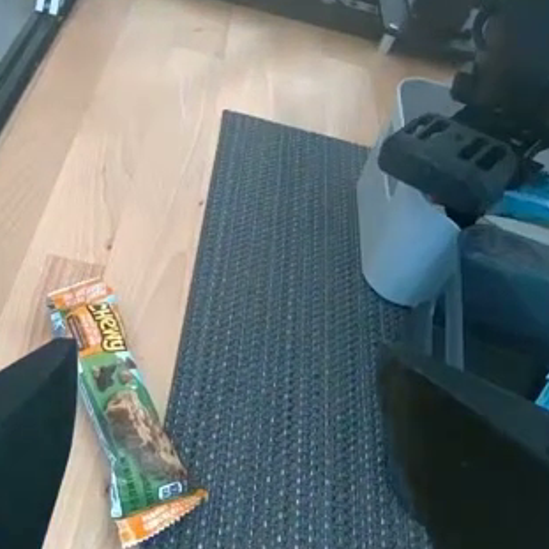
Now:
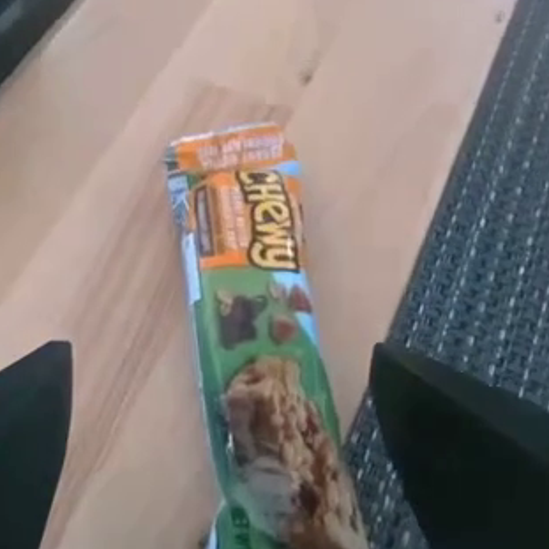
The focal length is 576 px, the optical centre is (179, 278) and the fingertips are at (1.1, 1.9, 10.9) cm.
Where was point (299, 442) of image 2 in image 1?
[142, 425]
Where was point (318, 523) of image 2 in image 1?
[157, 456]
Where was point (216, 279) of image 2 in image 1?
[89, 361]
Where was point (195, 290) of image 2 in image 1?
[78, 368]
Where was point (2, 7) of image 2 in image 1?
out of view
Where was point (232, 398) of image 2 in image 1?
[108, 412]
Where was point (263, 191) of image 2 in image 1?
[102, 313]
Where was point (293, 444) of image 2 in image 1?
[140, 426]
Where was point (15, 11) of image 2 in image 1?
out of view
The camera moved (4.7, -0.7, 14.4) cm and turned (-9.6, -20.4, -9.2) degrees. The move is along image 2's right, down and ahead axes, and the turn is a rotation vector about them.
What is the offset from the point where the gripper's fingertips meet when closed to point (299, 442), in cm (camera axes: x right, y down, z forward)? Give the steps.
Match in image 1: (142, 425)
Lens distortion: small
Corrected for the turn = (142, 425) rotated by (9.6, 20.4, 9.2) degrees = (334, 337)
Shift in y = 337 − 442 = -105 px
Pixels from centre = 337 − 278 = 59 px
Depth = (focal length × move down − pixels from centre × move ahead) / shift = (576 × (-0.7) − 59 × 14.4) / (-105) = (-403.2 − 849.6) / (-105) = -1252.8 / (-105) = 11.9 cm
Right of the camera = (x − centre x) × depth / focal length = (299 − 179) × 11.9 / 576 = 2.5 cm
Down from the camera = (y − centre y) × depth / focal length = (442 − 278) × 11.9 / 576 = 3.4 cm
Offset = (right, down, depth) − fingertips = (2.5, 3.4, 11.9) − (1.1, 1.9, 10.9) = (1.4, 1.5, 1.0) cm
Between the fingers? maybe
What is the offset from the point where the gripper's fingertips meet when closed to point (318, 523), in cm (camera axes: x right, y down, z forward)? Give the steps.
Match in image 1: (157, 456)
Lens distortion: small
Corrected for the turn = (157, 456) rotated by (9.6, 20.4, 9.2) degrees = (344, 370)
Shift in y = 370 − 523 = -153 px
Pixels from centre = 370 − 278 = 92 px
Depth = (focal length × move down − pixels from centre × move ahead) / shift = (576 × (-0.7) − 92 × 14.4) / (-153) = (-403.2 − 1324.8) / (-153) = -1728 / (-153) = 11.3 cm
Right of the camera = (x − centre x) × depth / focal length = (318 − 179) × 11.3 / 576 = 2.7 cm
Down from the camera = (y − centre y) × depth / focal length = (523 − 278) × 11.3 / 576 = 4.8 cm
Offset = (right, down, depth) − fingertips = (2.7, 4.8, 11.3) − (1.1, 1.9, 10.9) = (1.6, 2.9, 0.4) cm
Between the fingers? no
